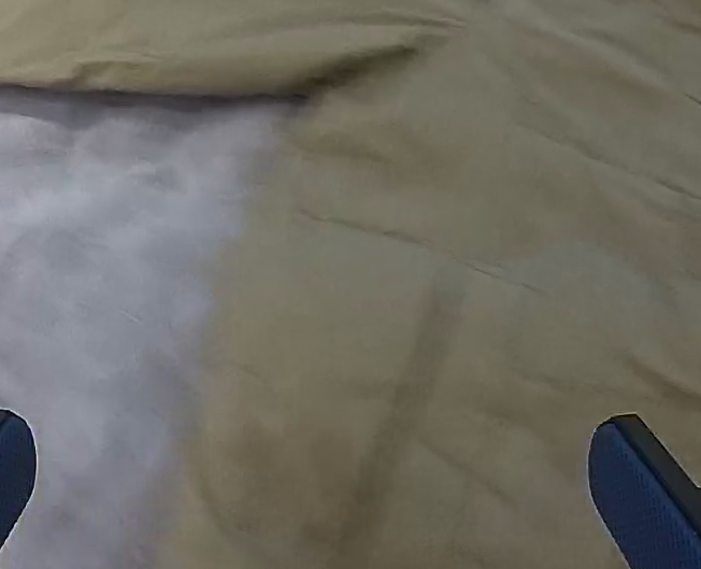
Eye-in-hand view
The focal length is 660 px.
[request] Of the surface at <59, 483> and the surface at <134, 33>, which lies nearer to the camera? Return JSON.
[reply] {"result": "surface at <59, 483>"}
[request] Estimate how far from the lens the surface at <43, 346> is. [mm] Return JSON.
[reply] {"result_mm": 268}
[request] the depth at the surface at <276, 388>, in mm? Return JSON.
[reply] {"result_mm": 239}
[request] From this vantage point, how far off is the surface at <549, 107>, in mm? Return JSON.
[reply] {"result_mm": 301}
[request] Tell me the distance between the camera and the surface at <607, 134>. [mm] Return JSON.
[reply] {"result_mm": 302}
